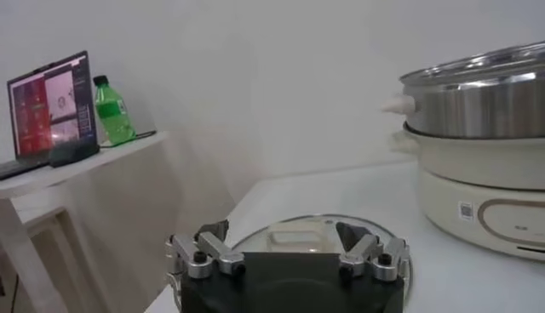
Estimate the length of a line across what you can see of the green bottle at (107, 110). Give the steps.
True size ~ 6.3 cm
Endpoints: (98, 114), (123, 104)
Size in the image = sqrt((123 - 98)**2 + (114 - 104)**2) = 27 px
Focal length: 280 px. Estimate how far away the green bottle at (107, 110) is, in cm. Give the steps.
Depth = focal length * true size / size in the image = 280 * 6.3 / 27 = 65.3 cm
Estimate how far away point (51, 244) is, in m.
1.24
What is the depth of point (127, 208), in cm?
109.3
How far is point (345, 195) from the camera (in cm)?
60.7
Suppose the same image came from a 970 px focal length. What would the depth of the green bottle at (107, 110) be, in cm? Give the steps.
Depth = focal length * true size / size in the image = 970 * 6.3 / 27 = 226.3 cm
